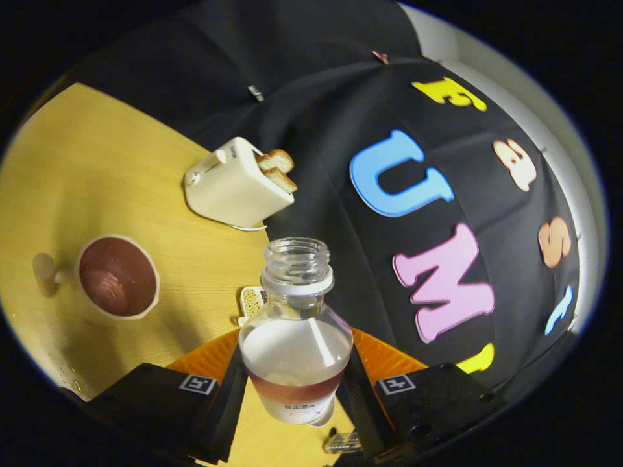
<question>At what distance from the camera does the surface at (385, 275) appear (centimeters)? A rough figure will do.</question>
<answer>58</answer>
<question>At what distance from the camera does the black cloth wall at (322, 117) appear (centimeters)? A rough figure will do.</question>
<answer>72</answer>
<question>At what distance from the camera does the cream toaster at (233, 185) appear (centimeters)? A rough figure will do.</question>
<answer>34</answer>
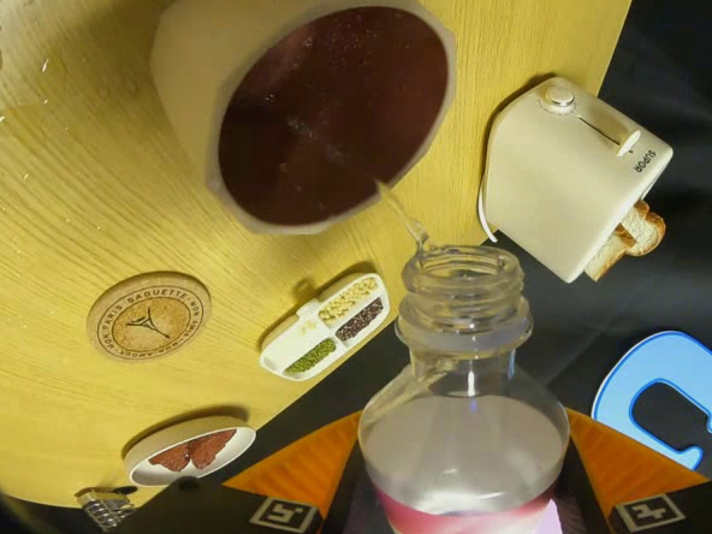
<question>At what distance from the camera does the coaster at (149, 316) appear (centimeters)? A rough figure will do.</question>
<answer>25</answer>
<question>At what distance from the camera does the bottle at (462, 425) appear (centimeters)? A rough figure will do.</question>
<answer>9</answer>
<question>At what distance from the camera does the toaster at (569, 173) appear (centimeters)? A rough figure will do.</question>
<answer>28</answer>
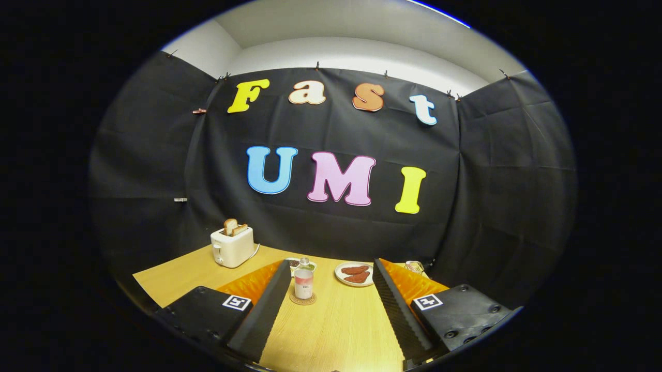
<question>At what distance from the camera does the surface at (208, 157) appear (centimeters)? A rough figure will do.</question>
<answer>90</answer>
<question>At what distance from the camera does the white plate at (354, 274) appear (centimeters)? A rough figure will do.</question>
<answer>64</answer>
<question>At what distance from the camera does the round coaster at (302, 299) appear (centimeters)? A rough figure will do.</question>
<answer>43</answer>
